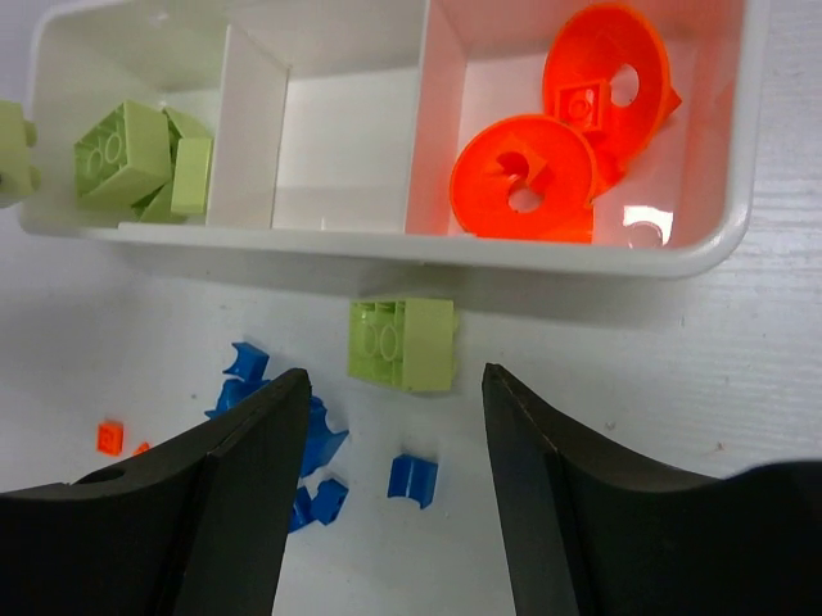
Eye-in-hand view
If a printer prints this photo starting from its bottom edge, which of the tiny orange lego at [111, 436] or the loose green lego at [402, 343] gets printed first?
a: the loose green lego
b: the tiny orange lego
b
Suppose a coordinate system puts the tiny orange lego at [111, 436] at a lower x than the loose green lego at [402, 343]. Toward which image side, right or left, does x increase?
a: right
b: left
a
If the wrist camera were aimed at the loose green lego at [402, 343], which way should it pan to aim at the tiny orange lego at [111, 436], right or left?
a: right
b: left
b
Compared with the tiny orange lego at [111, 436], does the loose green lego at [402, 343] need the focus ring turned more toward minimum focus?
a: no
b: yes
b
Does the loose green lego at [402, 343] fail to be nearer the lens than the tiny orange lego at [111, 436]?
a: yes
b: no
b
